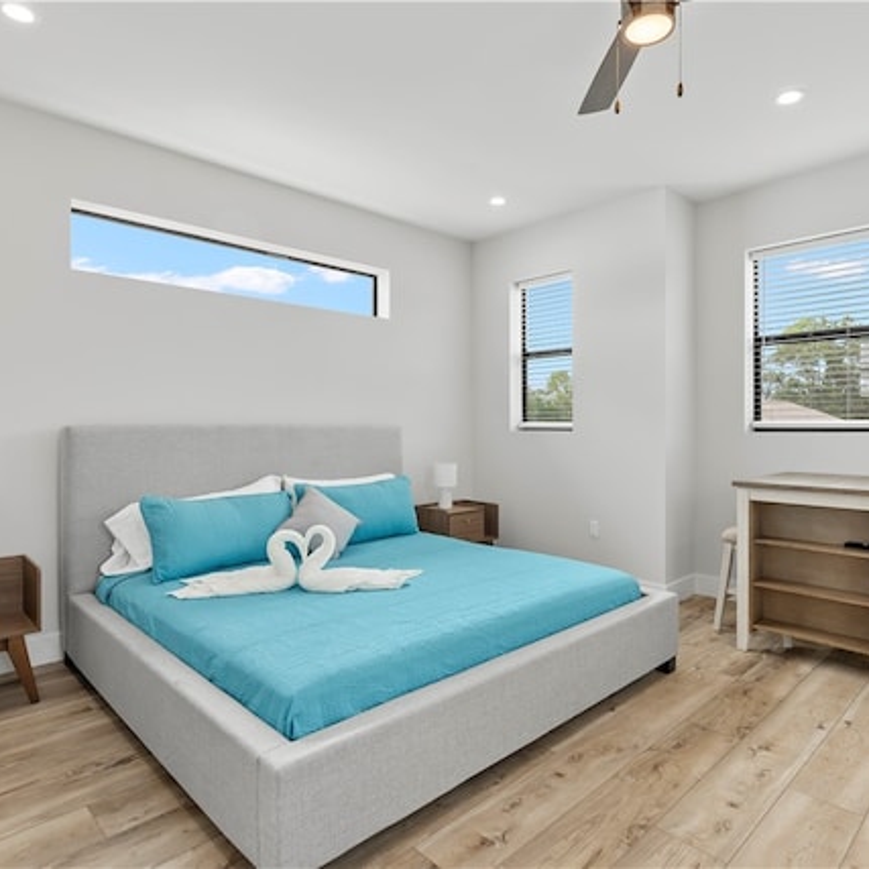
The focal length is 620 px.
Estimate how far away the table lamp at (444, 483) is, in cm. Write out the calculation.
Edges: (445, 462), (445, 510)
True size ≈ 34.7 cm
Size in pixels = 510 − 462 = 48 px
Distance from the camera = focal length × true size / size in pixels = 620 × 34.7 / 48 = 448.2 cm
